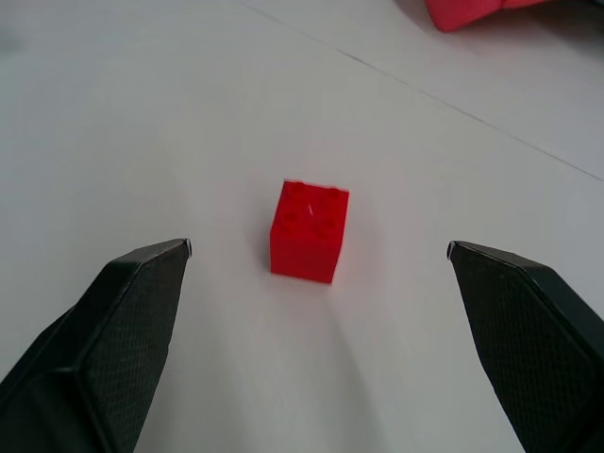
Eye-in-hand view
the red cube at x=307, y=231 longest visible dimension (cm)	4.4
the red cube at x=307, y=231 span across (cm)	3.0
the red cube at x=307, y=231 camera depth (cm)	15.9
